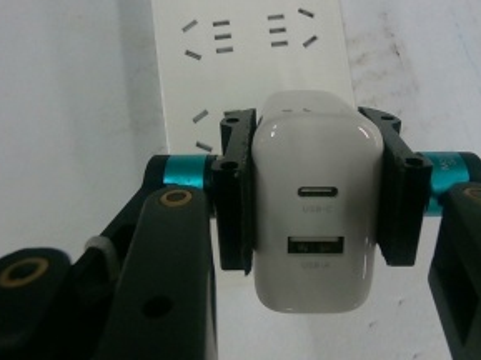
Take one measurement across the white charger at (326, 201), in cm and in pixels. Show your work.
Real size ≈ 3.2 cm
Edge pixels: (257, 201), (376, 201)
Size in pixels = 376 − 257 = 119 px
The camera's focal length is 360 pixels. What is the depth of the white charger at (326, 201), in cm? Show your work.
Depth = focal length × real size ÷ size in pixels = 360 × 3.2 ÷ 119 = 9.7 cm
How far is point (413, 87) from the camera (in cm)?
19.6
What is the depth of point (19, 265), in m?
0.058
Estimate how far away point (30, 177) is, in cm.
18.3
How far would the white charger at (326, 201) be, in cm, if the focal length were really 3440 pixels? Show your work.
Depth = focal length × real size ÷ size in pixels = 3440 × 3.2 ÷ 119 = 92.5 cm
